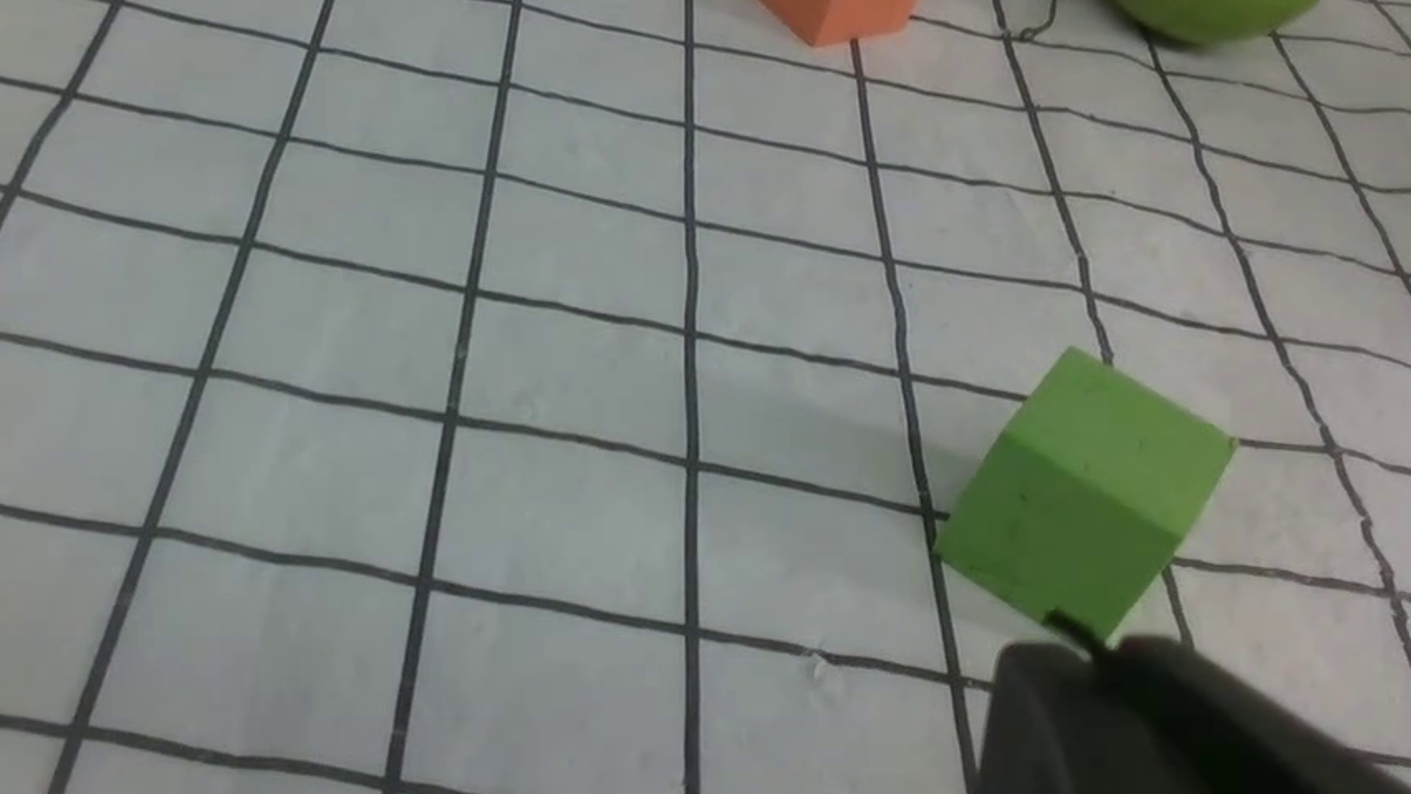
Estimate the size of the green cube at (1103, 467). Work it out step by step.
Real span ≈ 4.8 cm
Opposite edges: (1016, 608), (1152, 390)
Span in pixels = √((1152 − 1016)² + (608 − 390)²) = 257 px
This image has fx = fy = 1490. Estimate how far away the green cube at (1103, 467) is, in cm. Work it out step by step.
Depth = focal length × real span ÷ span in pixels = 1490 × 4.8 ÷ 257 = 27.8 cm
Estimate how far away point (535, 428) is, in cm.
29.5
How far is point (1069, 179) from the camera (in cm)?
39.4
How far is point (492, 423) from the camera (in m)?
0.294
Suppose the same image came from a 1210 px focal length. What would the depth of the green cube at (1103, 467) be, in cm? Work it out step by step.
Depth = focal length × real span ÷ span in pixels = 1210 × 4.8 ÷ 257 = 22.6 cm
